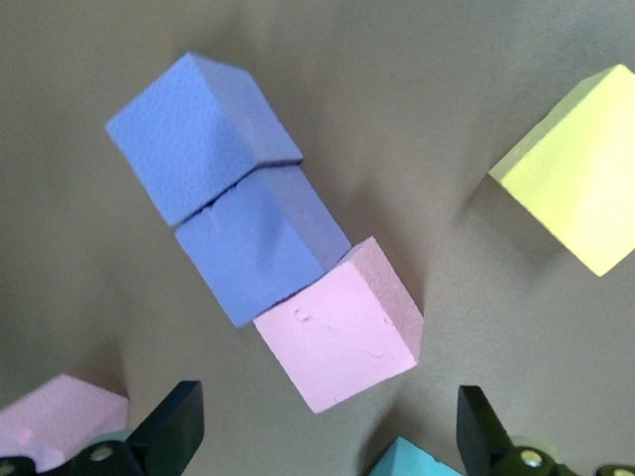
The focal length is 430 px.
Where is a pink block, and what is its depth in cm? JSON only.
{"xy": [344, 334], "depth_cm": 21.1}
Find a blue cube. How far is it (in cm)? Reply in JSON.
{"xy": [202, 126], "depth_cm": 20.1}
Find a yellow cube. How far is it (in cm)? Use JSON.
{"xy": [612, 165], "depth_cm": 17.0}
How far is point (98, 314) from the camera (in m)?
0.314
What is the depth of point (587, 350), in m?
0.247
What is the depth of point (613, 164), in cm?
17.0
